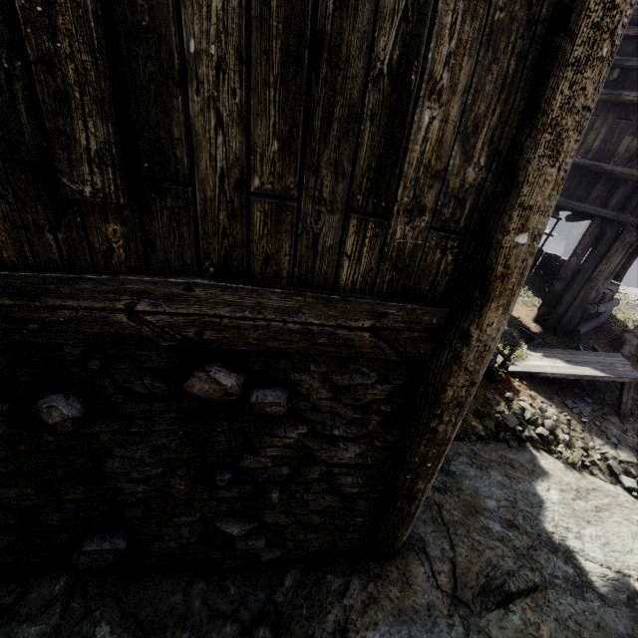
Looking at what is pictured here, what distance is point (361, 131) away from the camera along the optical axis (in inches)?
55.3

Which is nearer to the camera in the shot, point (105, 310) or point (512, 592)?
point (105, 310)

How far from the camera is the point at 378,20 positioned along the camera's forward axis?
1.22 meters

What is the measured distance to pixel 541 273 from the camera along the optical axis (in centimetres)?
1143

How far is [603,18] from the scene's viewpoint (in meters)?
1.28

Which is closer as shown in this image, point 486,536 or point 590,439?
point 486,536

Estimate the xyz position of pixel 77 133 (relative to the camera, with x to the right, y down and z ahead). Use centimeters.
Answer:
(-91, -70, 120)

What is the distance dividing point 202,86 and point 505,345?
302 inches

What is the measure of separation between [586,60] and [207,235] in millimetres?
1822

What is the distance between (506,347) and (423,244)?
6.45m

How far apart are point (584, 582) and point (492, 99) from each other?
4952 mm

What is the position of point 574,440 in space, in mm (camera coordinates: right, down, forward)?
(4371, 2070, 5453)

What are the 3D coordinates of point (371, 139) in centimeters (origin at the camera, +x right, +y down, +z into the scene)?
(23, -81, 143)

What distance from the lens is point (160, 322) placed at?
171cm

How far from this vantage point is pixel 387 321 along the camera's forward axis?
1936 mm

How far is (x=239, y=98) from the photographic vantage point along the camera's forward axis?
1284 mm

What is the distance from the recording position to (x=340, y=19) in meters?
1.20

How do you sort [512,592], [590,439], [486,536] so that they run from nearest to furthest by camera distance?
[512,592] → [486,536] → [590,439]

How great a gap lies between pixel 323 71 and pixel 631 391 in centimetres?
762

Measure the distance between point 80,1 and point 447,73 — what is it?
135 centimetres

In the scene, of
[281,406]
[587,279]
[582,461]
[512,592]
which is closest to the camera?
[281,406]

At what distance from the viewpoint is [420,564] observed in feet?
11.0

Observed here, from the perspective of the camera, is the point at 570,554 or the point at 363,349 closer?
the point at 363,349
